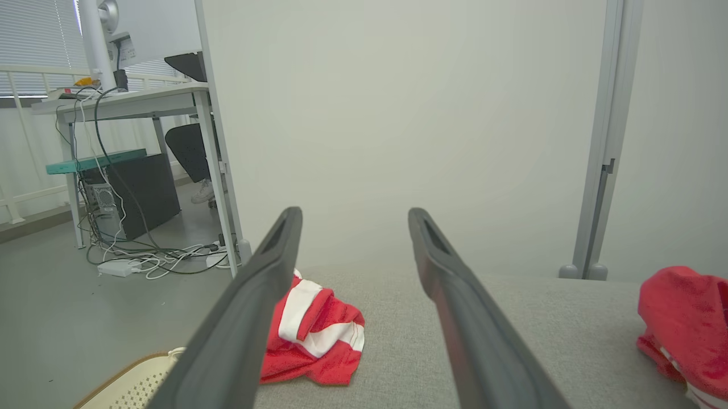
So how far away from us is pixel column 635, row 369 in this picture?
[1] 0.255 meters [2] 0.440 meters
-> 1
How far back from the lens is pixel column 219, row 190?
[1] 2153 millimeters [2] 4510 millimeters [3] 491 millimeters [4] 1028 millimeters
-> 4
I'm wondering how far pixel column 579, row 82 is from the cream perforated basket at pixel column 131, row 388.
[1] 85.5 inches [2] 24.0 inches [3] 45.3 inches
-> 3
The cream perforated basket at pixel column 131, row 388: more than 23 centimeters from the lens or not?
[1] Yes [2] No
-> 1
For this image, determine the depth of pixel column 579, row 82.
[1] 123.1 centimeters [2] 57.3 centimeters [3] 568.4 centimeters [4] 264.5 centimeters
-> 2
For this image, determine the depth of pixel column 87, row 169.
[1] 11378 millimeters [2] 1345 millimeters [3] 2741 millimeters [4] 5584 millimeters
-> 2
